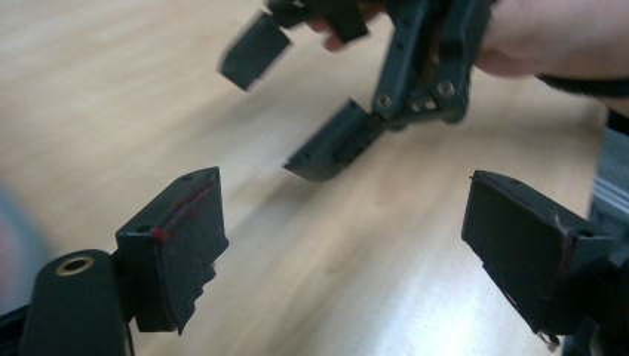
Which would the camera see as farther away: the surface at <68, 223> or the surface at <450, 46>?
The surface at <68, 223>.
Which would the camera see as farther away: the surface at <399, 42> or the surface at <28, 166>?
The surface at <28, 166>.
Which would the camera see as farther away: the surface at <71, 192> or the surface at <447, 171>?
The surface at <447, 171>.
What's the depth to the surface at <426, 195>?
Approx. 0.227 m.
